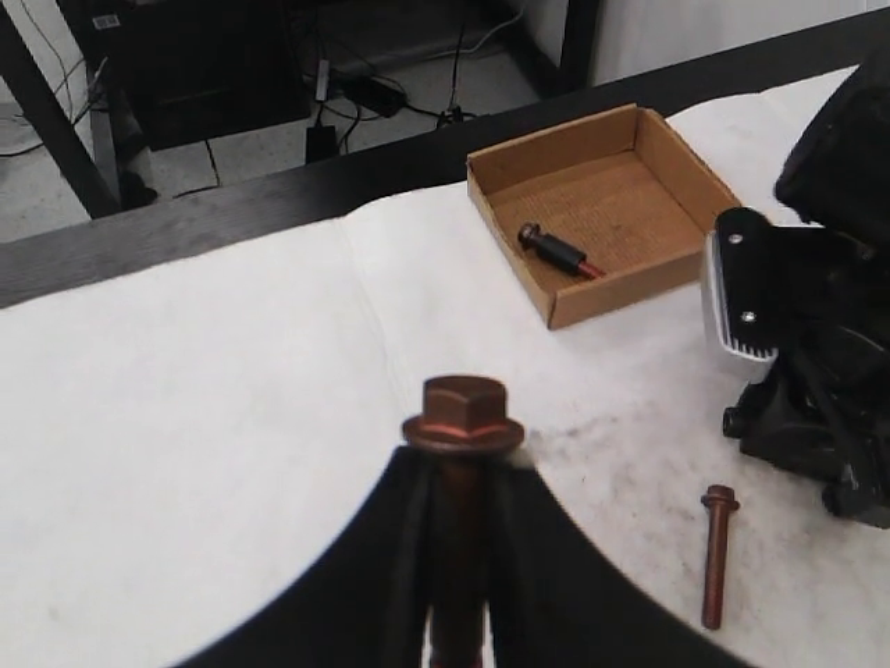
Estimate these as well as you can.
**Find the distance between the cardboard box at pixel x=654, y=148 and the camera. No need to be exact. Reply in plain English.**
The cardboard box at pixel x=654, y=148 is at a depth of 56 cm.

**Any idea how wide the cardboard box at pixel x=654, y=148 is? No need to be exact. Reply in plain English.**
Width-wise, the cardboard box at pixel x=654, y=148 comes in at 17 cm.

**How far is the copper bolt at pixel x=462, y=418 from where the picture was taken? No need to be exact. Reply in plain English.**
The distance between the camera and the copper bolt at pixel x=462, y=418 comes out to 11 cm.

